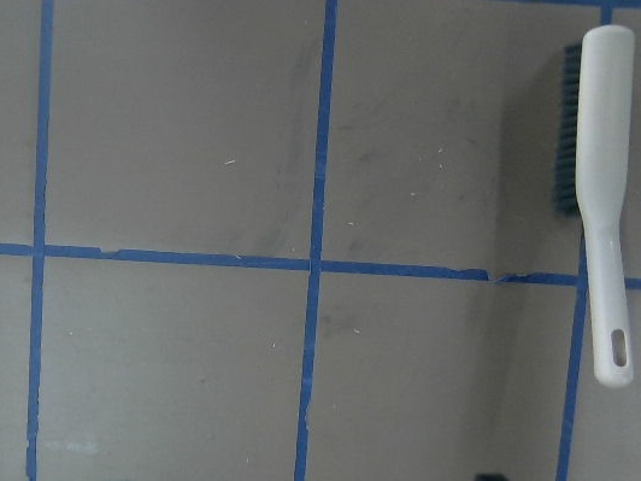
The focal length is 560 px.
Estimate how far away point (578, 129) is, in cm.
44.1
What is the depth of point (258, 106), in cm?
48.4
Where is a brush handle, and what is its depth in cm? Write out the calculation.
Location: (607, 46)
Edge pixels: (604, 27), (604, 385)
Span in pixels = 385 − 27 = 358 px
Real span ≈ 27.4 cm
Distance = focal length × real span / span in pixels = 560 × 27.4 / 358 = 42.9 cm
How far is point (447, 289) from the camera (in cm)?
49.6
